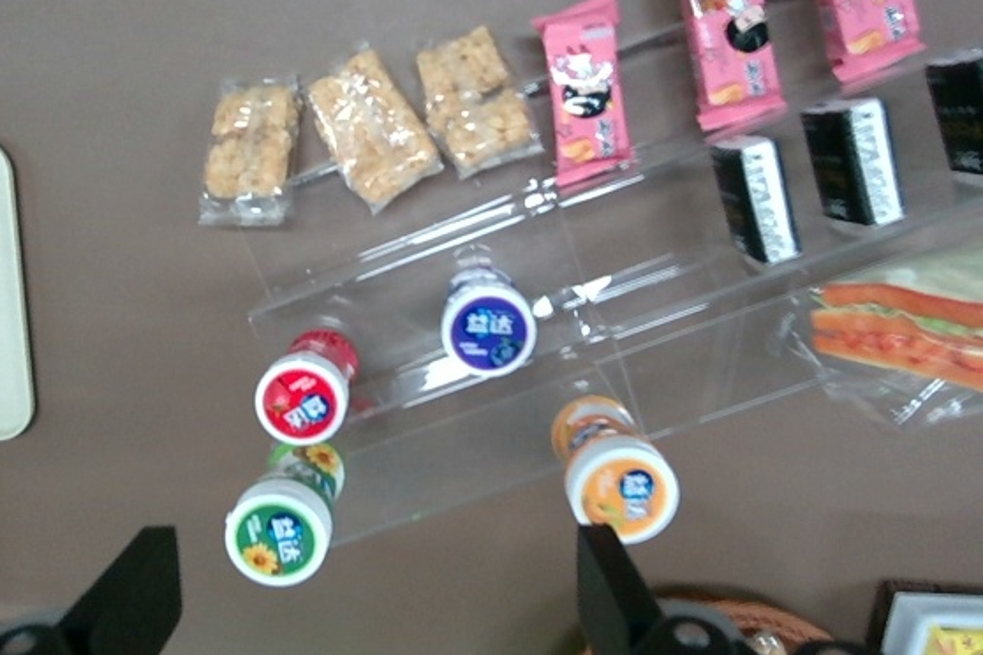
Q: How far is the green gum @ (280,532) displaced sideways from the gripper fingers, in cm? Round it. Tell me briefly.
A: Approximately 7 centimeters left.
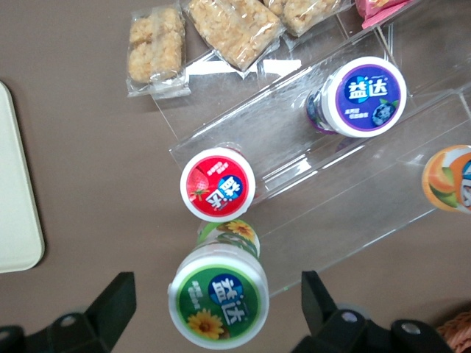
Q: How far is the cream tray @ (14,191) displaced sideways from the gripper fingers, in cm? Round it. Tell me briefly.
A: Approximately 30 centimeters left.
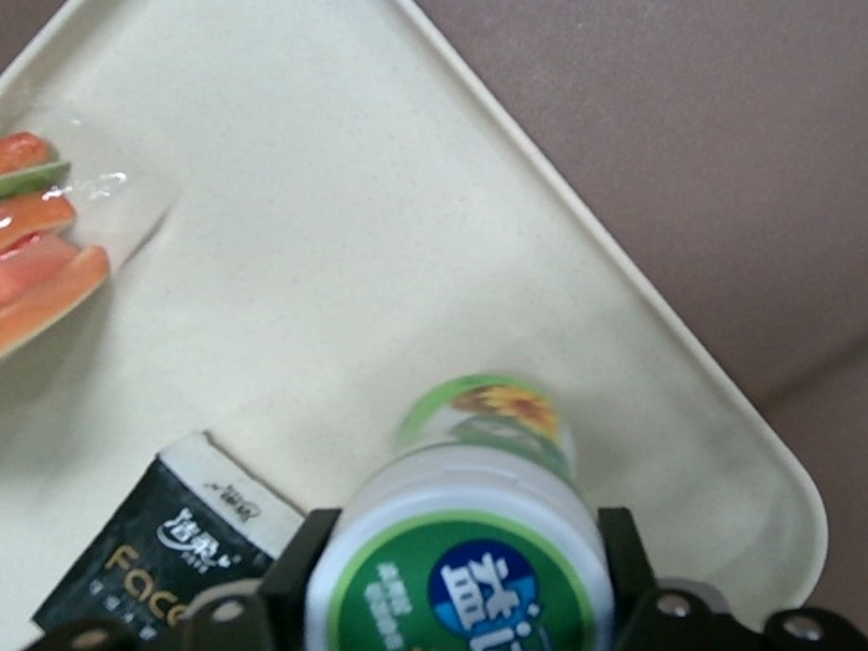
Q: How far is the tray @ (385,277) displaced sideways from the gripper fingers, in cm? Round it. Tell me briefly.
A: Approximately 3 centimeters left.
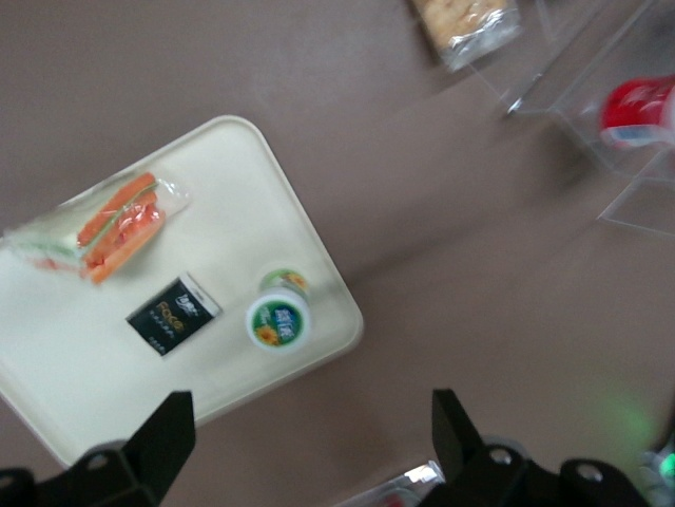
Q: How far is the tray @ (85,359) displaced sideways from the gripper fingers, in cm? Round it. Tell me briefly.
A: Approximately 27 centimeters left.
